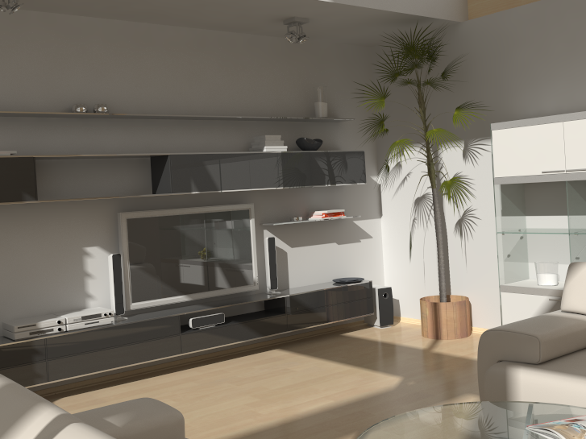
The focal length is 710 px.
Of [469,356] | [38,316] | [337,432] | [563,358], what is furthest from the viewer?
[469,356]

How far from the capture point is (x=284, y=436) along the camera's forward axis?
12.8 ft

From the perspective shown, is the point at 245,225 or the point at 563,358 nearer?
the point at 563,358

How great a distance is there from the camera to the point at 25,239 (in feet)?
16.1

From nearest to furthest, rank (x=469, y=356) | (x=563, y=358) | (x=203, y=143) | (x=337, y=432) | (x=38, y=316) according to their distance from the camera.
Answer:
(x=563, y=358), (x=337, y=432), (x=38, y=316), (x=469, y=356), (x=203, y=143)

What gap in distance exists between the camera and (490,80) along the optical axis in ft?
19.7

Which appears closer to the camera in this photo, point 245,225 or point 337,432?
point 337,432

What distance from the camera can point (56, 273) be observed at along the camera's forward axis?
5.04 meters

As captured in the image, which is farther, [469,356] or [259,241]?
[259,241]

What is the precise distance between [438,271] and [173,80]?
2.93m

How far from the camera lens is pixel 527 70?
573cm

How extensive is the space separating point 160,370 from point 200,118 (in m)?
2.00

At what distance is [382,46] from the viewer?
692cm

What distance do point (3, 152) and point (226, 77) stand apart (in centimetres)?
207

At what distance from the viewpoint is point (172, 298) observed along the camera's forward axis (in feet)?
18.2

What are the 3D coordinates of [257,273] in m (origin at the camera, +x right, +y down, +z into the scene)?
(-0.30, 0.45, 6.04)

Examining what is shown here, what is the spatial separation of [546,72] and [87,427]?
4.99 metres

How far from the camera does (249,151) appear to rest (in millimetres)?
6108

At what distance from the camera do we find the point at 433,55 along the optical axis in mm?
5946

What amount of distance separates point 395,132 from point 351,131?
0.42 m

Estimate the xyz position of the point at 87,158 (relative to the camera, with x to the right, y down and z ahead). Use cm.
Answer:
(-149, -44, 512)

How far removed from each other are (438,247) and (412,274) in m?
0.68

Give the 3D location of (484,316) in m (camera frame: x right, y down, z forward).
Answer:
(1.65, 0.84, 6.24)
